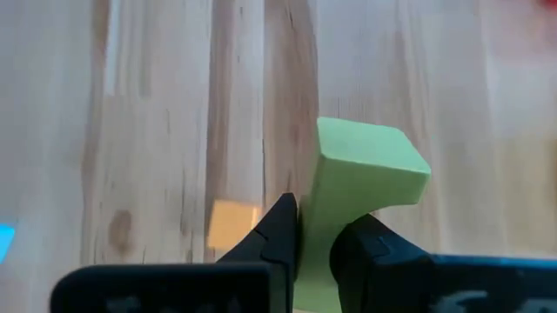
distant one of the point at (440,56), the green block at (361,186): point at (440,56)
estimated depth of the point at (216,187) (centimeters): 21.5
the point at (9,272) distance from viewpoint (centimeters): 21.0
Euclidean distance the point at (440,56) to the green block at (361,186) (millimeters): 203
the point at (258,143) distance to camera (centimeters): 21.9
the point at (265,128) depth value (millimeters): 220
